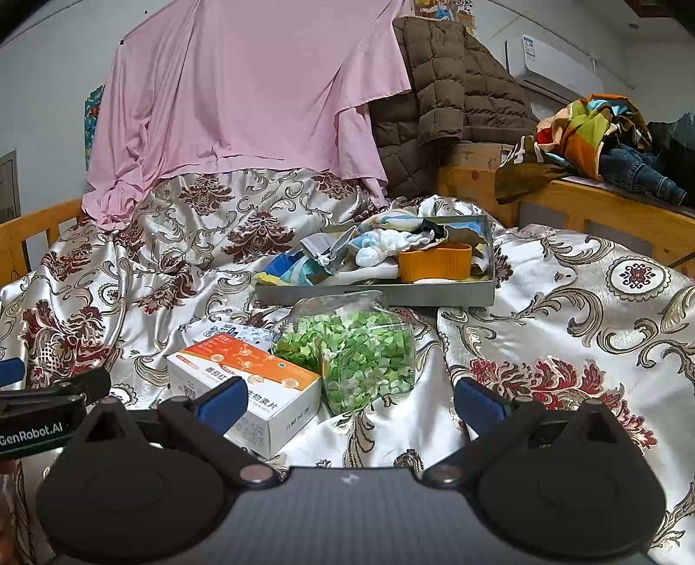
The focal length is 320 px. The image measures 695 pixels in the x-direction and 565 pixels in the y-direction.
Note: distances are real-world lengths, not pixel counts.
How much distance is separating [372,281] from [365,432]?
0.213m

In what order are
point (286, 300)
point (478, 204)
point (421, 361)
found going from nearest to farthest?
point (421, 361) < point (286, 300) < point (478, 204)

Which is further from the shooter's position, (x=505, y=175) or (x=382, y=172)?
(x=382, y=172)

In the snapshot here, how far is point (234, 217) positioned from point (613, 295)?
2.448 ft

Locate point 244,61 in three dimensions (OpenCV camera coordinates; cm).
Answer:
(-40.1, -89.8, 90.4)

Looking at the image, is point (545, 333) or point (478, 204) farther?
point (478, 204)

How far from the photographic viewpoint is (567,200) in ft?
1.484

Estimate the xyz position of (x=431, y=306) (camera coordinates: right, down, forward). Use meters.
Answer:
(0.098, 0.005, 0.394)

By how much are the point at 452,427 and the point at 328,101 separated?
1.174 metres

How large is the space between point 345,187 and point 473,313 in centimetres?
58.2

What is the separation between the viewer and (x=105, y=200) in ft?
2.345

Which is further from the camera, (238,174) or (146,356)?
(238,174)

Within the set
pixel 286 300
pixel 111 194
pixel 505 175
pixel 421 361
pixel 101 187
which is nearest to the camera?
pixel 421 361

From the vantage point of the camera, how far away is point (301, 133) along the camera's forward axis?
1062 millimetres

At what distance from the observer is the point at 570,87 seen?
1.177 metres

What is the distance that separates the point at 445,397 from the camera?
0.266m

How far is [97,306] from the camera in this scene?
1.181 feet

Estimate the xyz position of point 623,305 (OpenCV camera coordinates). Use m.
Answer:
(0.294, 0.003, 0.257)

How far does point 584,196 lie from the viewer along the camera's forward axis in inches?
16.26

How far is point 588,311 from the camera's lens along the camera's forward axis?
296mm

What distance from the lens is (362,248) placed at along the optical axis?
1.341 ft

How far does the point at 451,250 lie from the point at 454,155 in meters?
0.549

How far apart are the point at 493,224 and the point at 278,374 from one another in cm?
52.0
